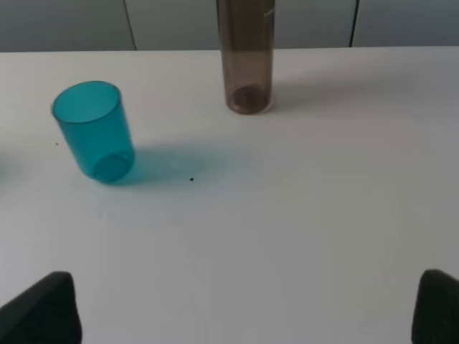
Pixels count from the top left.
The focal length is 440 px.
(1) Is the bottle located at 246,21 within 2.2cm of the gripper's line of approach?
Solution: no
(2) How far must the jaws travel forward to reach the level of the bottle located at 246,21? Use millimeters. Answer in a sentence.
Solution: The forward distance from the fingertips along the gripper's pointing direction to the bottle located at 246,21 is 413mm.
